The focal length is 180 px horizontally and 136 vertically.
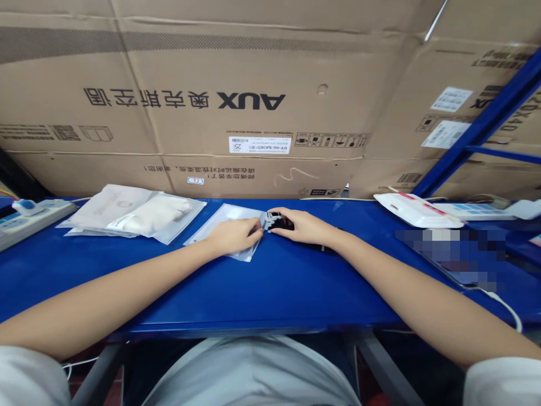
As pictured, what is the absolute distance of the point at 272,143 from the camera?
0.429m

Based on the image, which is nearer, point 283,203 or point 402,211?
point 402,211

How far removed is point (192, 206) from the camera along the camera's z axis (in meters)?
0.460

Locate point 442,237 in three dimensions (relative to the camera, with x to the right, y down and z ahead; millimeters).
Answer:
(503, 134, 592)

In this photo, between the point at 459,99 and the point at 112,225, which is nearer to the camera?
the point at 112,225

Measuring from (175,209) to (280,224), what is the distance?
0.847 feet

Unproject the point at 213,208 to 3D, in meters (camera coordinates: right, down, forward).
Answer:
(-0.159, 0.018, 0.487)

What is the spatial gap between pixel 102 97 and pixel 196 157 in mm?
218

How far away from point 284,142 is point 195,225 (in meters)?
0.331

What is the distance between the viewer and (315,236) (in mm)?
345

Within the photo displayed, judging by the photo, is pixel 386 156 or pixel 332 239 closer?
pixel 332 239

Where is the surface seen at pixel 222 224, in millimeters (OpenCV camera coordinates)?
(-99, 56, 360)

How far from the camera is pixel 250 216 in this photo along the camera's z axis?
47.1 cm

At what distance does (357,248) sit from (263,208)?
0.336m

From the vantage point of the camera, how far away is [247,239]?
13.88 inches

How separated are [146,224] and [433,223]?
2.157 ft

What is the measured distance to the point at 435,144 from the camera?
20.20 inches

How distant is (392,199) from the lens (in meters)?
0.545

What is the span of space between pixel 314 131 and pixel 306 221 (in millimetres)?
267

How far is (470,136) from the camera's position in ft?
1.623

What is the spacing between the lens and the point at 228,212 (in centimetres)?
47.2
